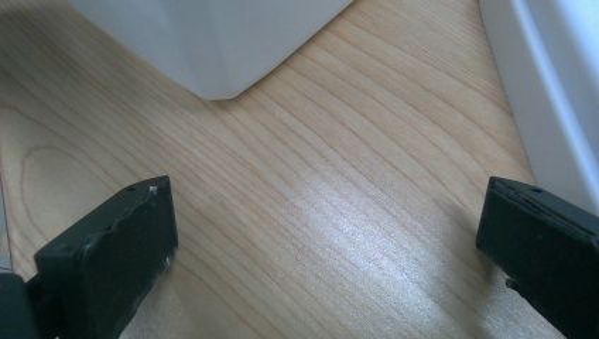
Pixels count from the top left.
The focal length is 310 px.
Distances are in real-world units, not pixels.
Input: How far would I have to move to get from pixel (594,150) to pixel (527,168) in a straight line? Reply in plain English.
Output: The actual distance between pixel (594,150) and pixel (527,168) is close to 2.0cm.
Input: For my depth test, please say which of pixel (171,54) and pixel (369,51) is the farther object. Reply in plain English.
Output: Between pixel (171,54) and pixel (369,51), the object deeper in the scene is pixel (369,51).
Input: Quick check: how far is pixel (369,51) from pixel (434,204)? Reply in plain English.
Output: Going straight from pixel (369,51) to pixel (434,204) covers 7.2cm.
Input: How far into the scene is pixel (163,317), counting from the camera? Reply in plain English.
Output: The distance between the lens and pixel (163,317) is 8.9cm.
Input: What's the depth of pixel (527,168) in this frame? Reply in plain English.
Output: The distance between the camera and pixel (527,168) comes out to 10.9cm.
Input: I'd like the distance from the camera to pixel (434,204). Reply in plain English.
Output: Along the camera's viewing axis, pixel (434,204) is 10.3cm out.
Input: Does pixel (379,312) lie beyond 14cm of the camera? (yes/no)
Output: no
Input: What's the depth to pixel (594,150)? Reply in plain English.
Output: From the look of it, pixel (594,150) is 9.1cm from the camera.
